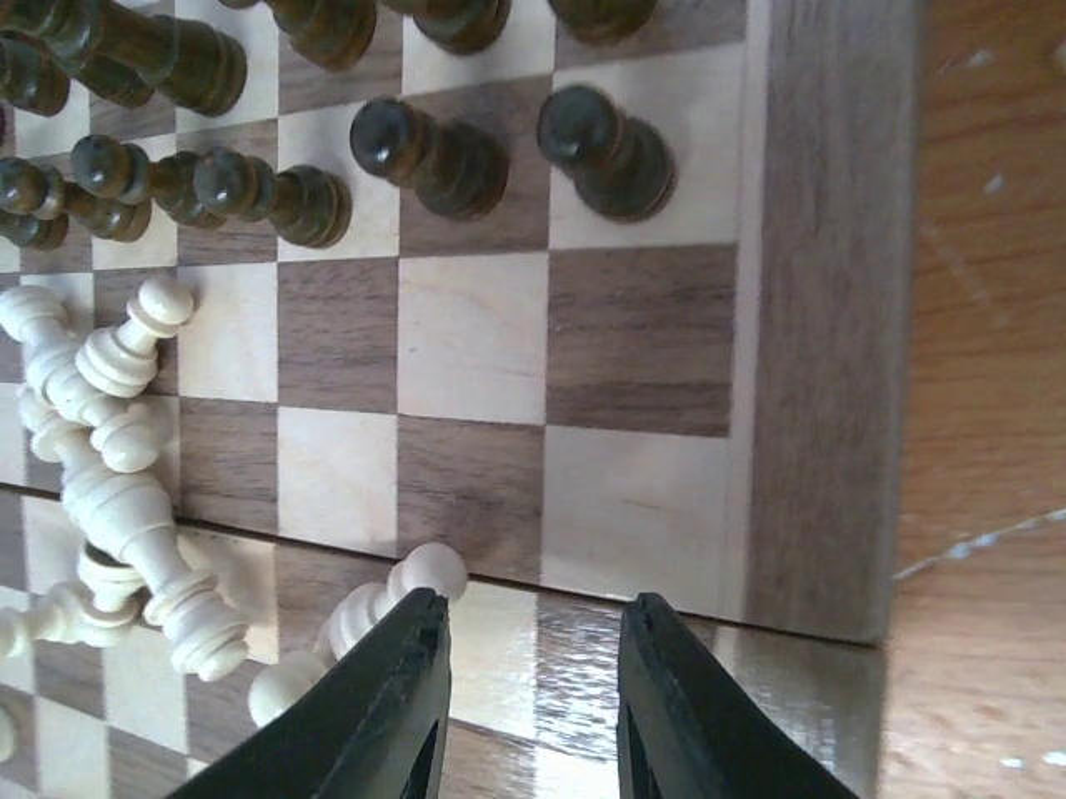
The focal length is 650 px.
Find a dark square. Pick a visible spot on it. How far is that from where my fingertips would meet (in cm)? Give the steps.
Where the fingertips would meet: pixel (542, 618), depth ≈ 9.6 cm
Dark square: pixel (638, 317), depth ≈ 10.5 cm
Ahead = object depth - fingertip depth = 10.5 - 9.6 = 0.9 cm
Right of the fingertips ≈ 1.6 cm
Down from the fingertips ≈ -4.5 cm
Total distance = √(ahead² + right² + down²) = √(0.9² + 1.6² + (-4.5)²) = 4.9 cm
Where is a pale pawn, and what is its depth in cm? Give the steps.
Pixel: (117, 357)
Opposite edges: (95, 387), (180, 285)
Apparent span = √((180 - 95)² + (387 - 285)²) = 133 px
Real span ≈ 2.9 cm
Distance from the camera = focal length · real span / apparent span = 650 · 2.9 / 133 = 14.2 cm
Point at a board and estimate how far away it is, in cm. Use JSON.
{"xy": [608, 408], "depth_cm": 10.8}
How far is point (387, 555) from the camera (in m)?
0.128
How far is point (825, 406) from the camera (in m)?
0.094
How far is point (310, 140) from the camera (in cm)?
13.0
